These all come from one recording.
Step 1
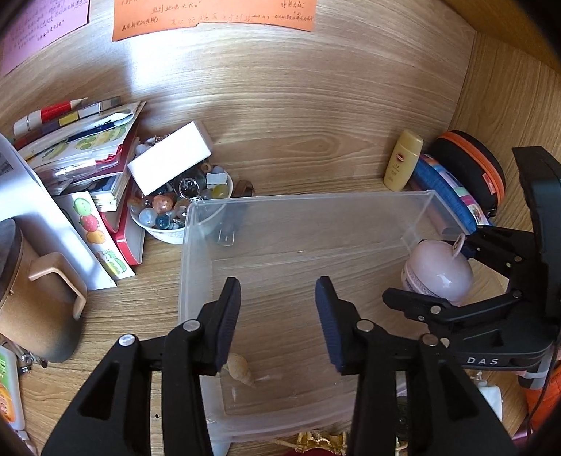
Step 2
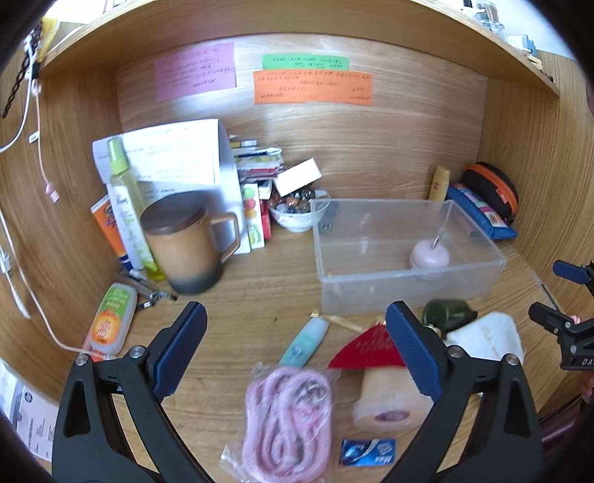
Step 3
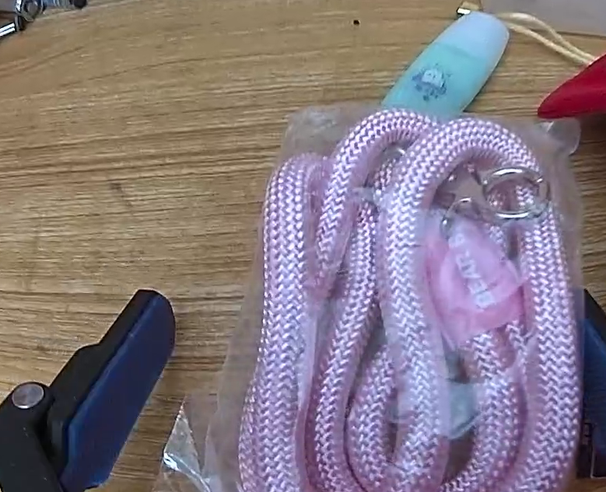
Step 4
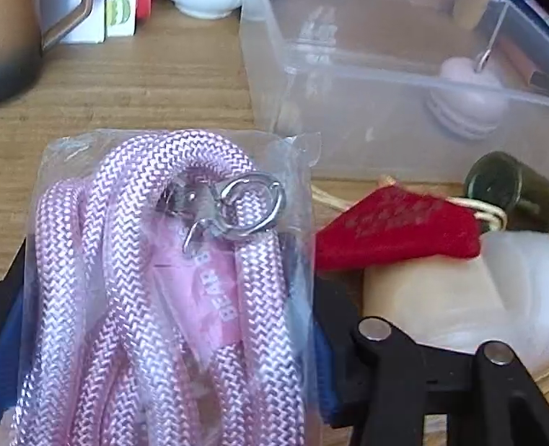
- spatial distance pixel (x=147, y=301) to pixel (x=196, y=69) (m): 0.23
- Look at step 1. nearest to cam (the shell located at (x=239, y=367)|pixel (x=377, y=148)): shell located at (x=239, y=367)
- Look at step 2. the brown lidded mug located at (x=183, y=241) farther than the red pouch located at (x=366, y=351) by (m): 0.06
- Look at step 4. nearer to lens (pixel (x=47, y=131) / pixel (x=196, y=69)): pixel (x=47, y=131)
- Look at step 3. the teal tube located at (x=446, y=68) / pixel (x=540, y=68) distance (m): 0.05
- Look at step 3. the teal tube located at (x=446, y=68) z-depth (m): 0.14
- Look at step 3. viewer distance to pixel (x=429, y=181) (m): 0.11
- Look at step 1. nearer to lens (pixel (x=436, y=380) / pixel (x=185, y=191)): pixel (x=436, y=380)
